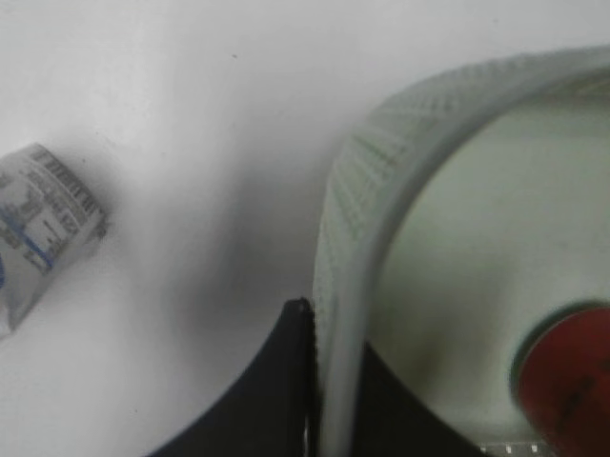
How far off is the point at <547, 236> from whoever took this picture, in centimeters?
It's roughly 17.9 cm from the lens.
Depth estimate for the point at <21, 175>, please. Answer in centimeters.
About 16.7 cm.
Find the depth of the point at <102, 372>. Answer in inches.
It's about 8.9 in away.
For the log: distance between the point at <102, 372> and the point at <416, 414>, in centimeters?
I'd say 19.9 cm.
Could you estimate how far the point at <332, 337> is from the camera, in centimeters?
That's 9.7 cm.
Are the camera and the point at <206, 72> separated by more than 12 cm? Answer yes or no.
Yes.
